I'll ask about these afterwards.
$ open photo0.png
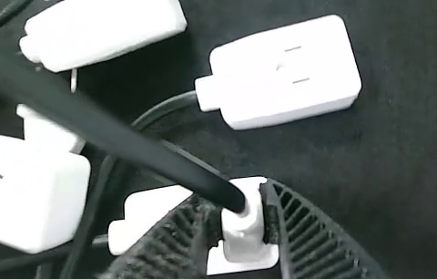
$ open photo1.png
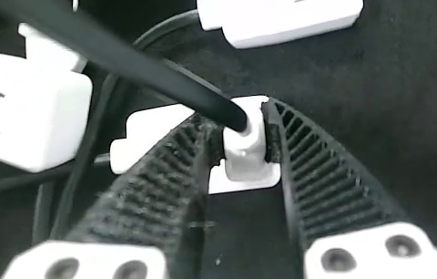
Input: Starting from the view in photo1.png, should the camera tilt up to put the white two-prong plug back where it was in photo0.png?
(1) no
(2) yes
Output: (2) yes
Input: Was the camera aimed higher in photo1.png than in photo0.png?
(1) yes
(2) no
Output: (2) no
